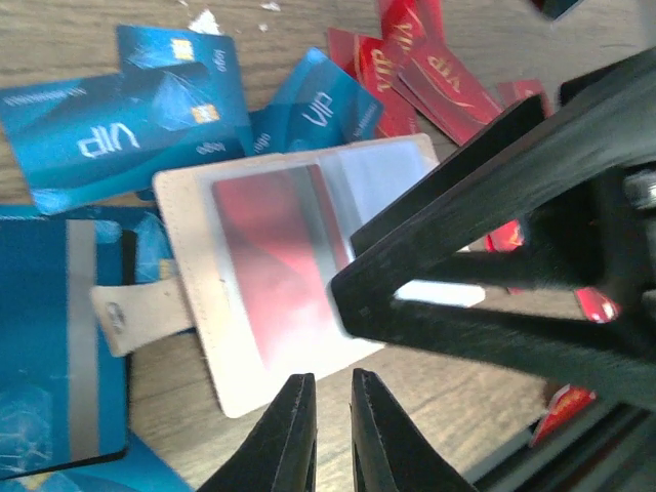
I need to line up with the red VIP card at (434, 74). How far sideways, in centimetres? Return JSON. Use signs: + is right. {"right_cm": 6.6}
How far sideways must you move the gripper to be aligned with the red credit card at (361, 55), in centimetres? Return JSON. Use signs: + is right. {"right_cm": 1.7}
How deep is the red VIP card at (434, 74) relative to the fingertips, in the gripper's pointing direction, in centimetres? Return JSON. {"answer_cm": 21.3}
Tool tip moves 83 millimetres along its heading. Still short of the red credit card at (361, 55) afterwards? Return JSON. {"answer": true}
